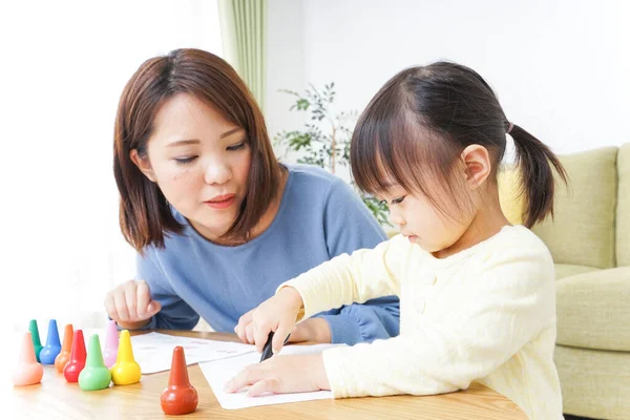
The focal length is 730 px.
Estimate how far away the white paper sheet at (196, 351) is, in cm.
122.0
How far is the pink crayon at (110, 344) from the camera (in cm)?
110.4
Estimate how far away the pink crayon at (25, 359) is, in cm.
103.6
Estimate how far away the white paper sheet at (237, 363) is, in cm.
97.9
